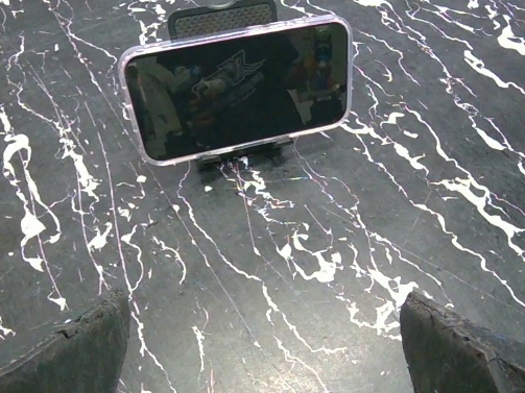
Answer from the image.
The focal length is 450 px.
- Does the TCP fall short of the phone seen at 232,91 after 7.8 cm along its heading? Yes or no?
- yes
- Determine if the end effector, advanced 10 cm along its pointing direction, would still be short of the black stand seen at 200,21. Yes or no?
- yes
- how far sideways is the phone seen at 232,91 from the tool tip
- 2.3 cm to the left
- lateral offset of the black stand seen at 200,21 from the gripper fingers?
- 4.0 cm to the left
